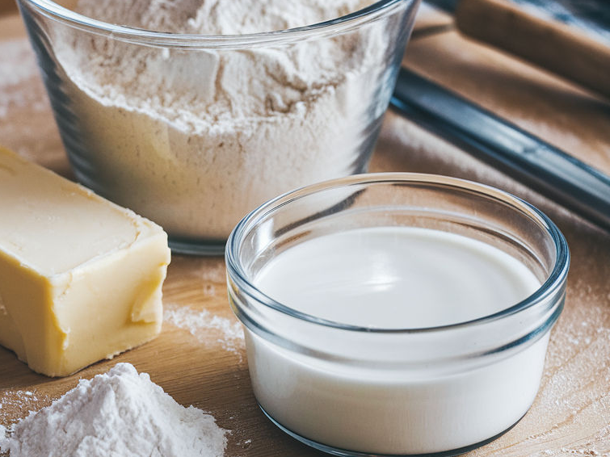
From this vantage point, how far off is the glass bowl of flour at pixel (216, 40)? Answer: I'd estimate 51.3 cm.
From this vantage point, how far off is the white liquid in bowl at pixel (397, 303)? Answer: I'd estimate 47.4 cm.
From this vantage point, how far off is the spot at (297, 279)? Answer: I'd estimate 48.7 cm.
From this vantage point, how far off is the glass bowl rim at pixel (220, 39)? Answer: I'd estimate 51.2 cm.
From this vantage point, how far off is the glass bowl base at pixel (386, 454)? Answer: I'd estimate 45.8 cm.
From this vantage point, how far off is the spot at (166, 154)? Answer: I'd estimate 54.2 cm.
